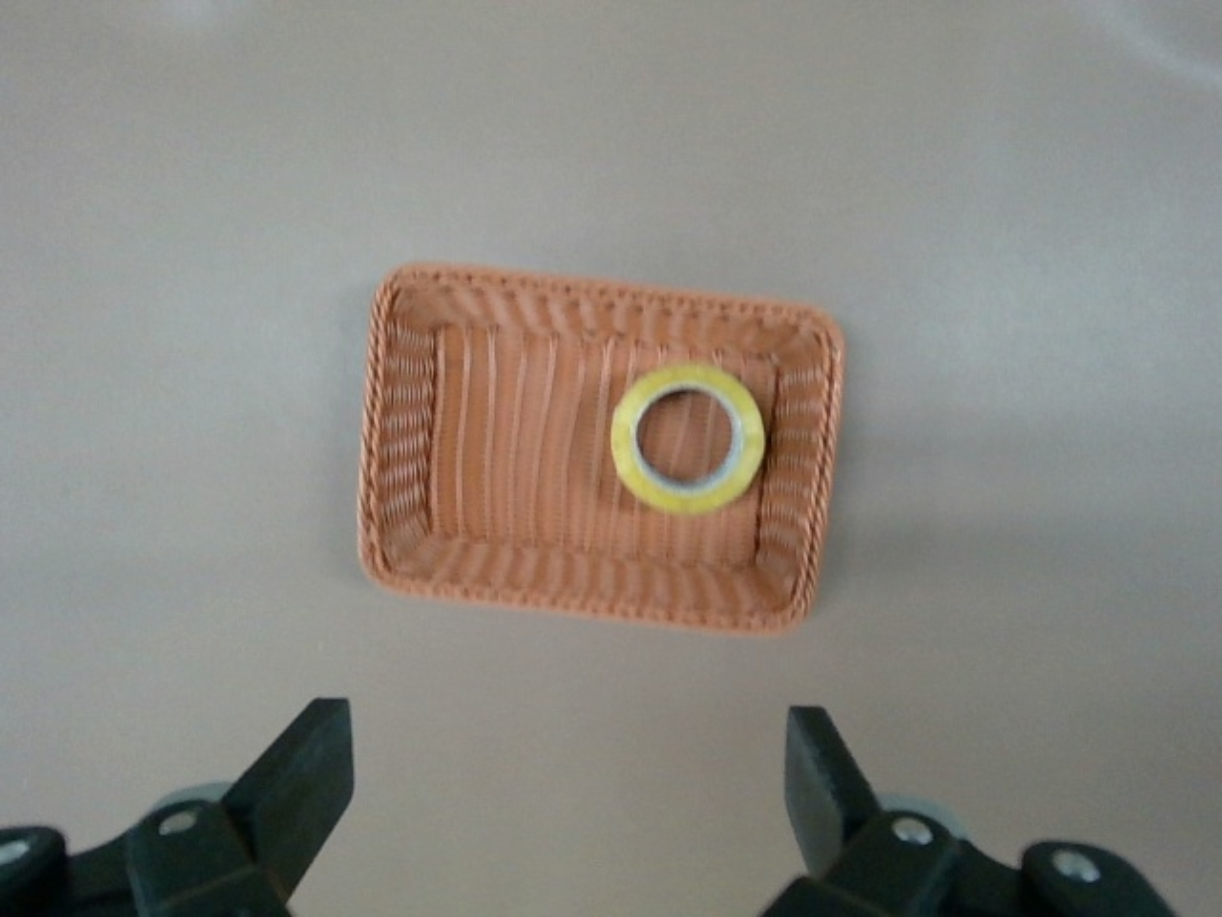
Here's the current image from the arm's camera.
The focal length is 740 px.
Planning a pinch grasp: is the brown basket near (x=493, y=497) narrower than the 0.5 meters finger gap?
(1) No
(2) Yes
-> (2) Yes
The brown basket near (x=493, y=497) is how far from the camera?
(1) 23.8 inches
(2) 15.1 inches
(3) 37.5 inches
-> (1) 23.8 inches
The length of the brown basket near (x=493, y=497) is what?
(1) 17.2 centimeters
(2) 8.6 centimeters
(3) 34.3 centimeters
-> (3) 34.3 centimeters
